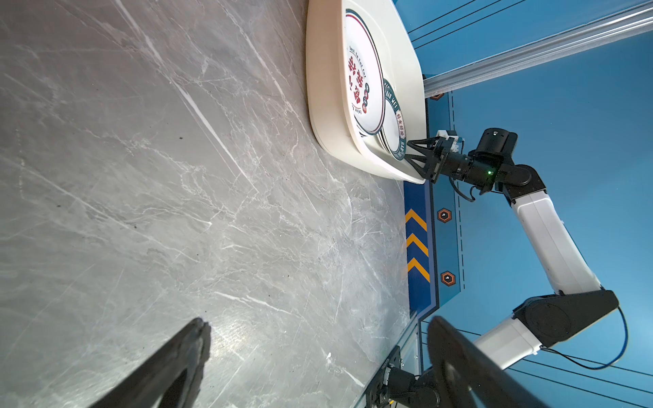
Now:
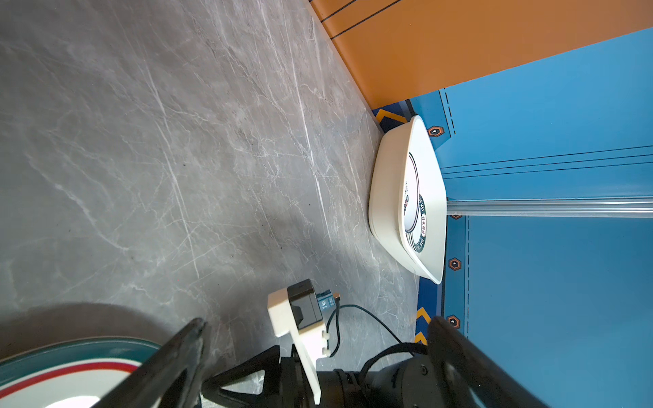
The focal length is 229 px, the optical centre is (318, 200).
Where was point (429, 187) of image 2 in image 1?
[395, 65]
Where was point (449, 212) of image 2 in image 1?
[428, 94]
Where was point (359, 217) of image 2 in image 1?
[297, 133]
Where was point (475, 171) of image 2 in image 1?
[454, 22]
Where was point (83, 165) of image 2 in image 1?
out of view
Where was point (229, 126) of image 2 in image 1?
out of view
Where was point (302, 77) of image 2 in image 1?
out of view
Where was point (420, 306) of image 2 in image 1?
[409, 209]
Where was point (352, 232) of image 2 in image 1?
[289, 157]
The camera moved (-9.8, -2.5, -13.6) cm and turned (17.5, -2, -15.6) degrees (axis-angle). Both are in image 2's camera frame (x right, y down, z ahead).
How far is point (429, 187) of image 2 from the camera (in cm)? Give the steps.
In image 1: (395, 65)
Lens distortion: small, but non-square pixels can throw off triangulation
Estimated depth ~ 79.4 cm
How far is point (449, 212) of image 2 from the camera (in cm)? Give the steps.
In image 1: (428, 94)
Lens distortion: small, but non-square pixels can throw off triangulation
Estimated depth ~ 95.4 cm
